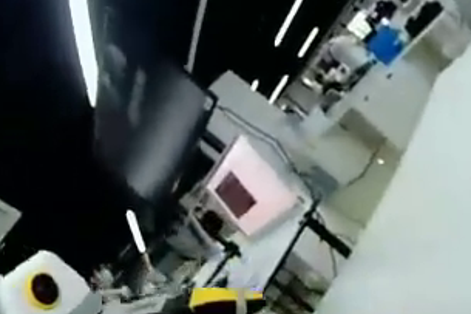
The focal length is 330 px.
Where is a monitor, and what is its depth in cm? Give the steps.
Location: (247, 192)
Opposite edges: (220, 161), (274, 222)
Span in pixels = √((274 - 220)² + (222 - 161)²) = 81 px
Actual span ≈ 22.8 cm
Depth = focal length · actual span / span in pixels = 330 · 22.8 / 81 = 92.9 cm
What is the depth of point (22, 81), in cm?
201.6
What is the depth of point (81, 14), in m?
1.728
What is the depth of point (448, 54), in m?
2.189
